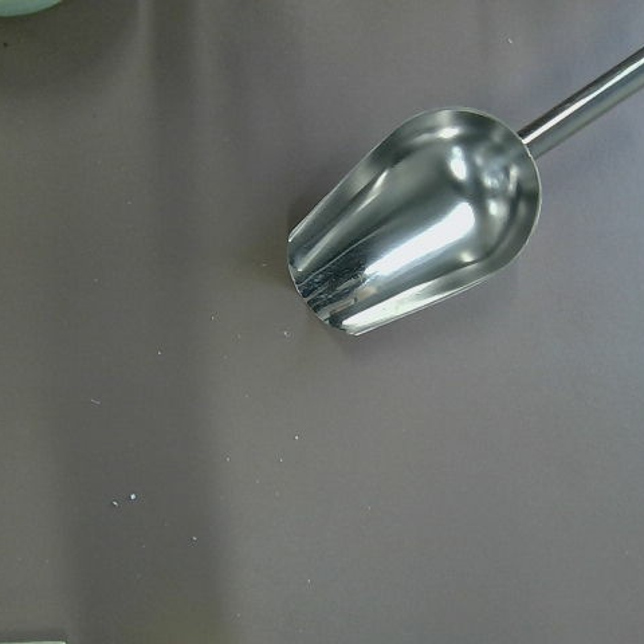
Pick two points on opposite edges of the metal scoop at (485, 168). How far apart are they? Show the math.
Actual span ≈ 8.3 cm
Edge pixels: (435, 110), (534, 225)
Span in the image = sqrt((534 - 435)^2 + (225 - 110)^2) = 152 px
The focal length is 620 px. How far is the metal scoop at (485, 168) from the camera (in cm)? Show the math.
Depth = focal length * actual span / span in the image = 620 * 8.3 / 152 = 33.9 cm
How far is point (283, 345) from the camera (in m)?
0.373
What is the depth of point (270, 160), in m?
0.371
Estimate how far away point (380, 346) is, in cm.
37.6
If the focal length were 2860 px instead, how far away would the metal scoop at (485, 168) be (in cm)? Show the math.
Depth = focal length * actual span / span in the image = 2860 * 8.3 / 152 = 156.2 cm
